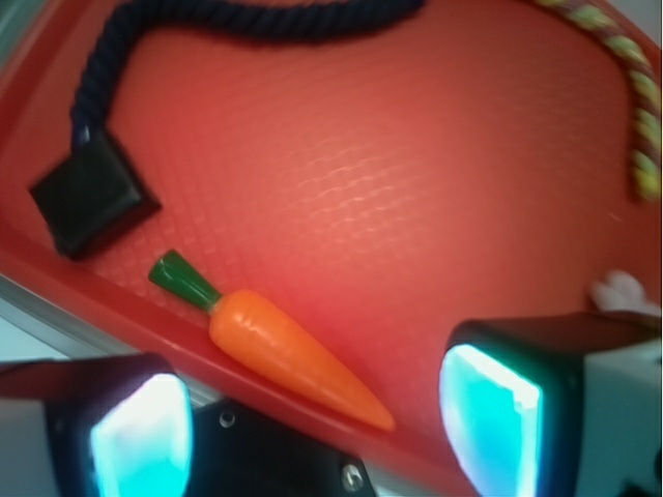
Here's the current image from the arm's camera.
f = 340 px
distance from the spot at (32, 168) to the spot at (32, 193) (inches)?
1.1 in

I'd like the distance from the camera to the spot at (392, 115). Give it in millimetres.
165 mm

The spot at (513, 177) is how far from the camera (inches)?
6.5 in

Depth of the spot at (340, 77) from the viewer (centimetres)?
16.5 cm

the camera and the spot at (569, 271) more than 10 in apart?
no

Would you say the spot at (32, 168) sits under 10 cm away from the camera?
no

